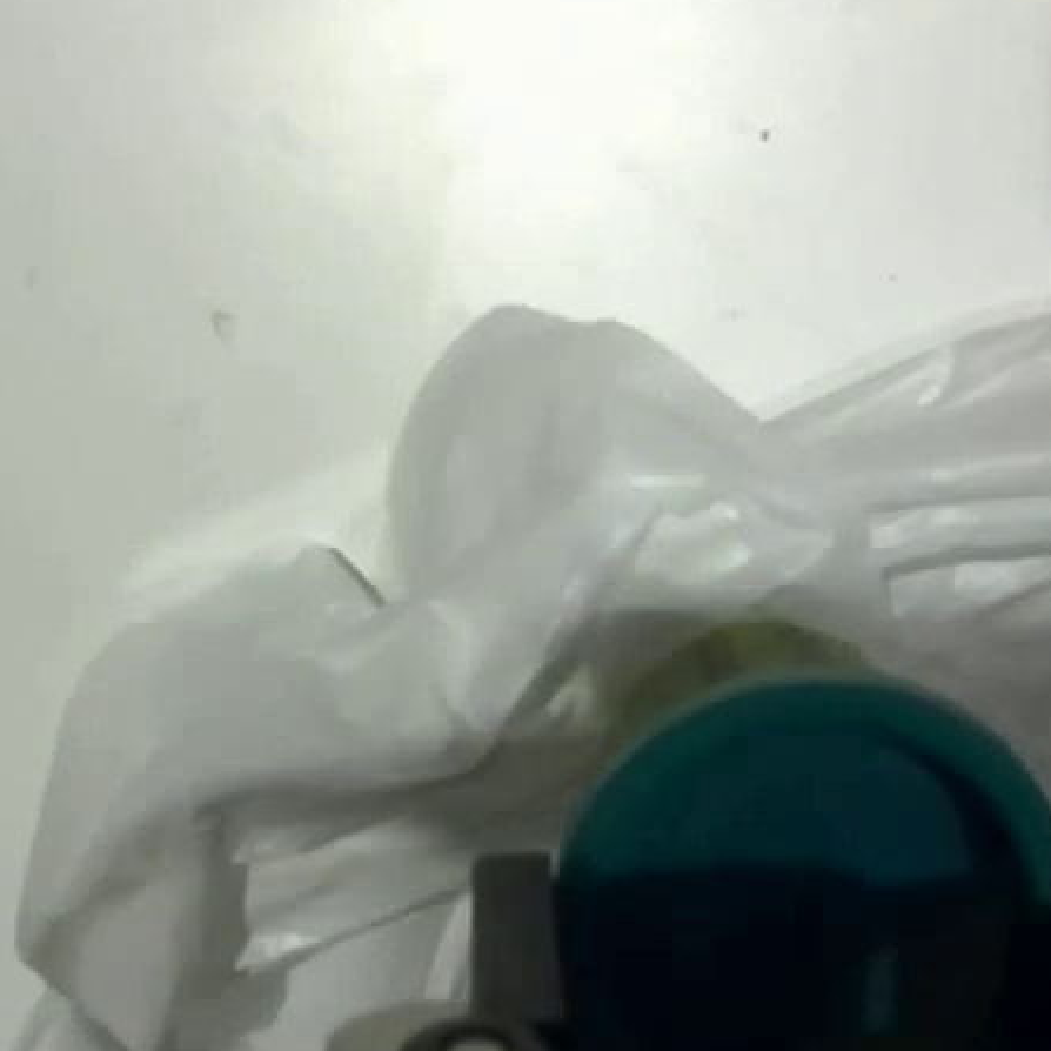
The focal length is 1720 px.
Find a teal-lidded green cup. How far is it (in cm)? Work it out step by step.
Position in the image: (814, 861)
Endpoints: (574, 818), (1046, 1041)
Size in the image = √((1046 − 574)² + (1041 − 818)²) = 522 px
Physical size ≈ 4.9 cm
Distance = focal length × physical size / size in the image = 1720 × 4.9 / 522 = 16.1 cm
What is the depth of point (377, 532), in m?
0.241
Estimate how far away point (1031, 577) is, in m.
0.203
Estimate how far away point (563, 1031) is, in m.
0.133
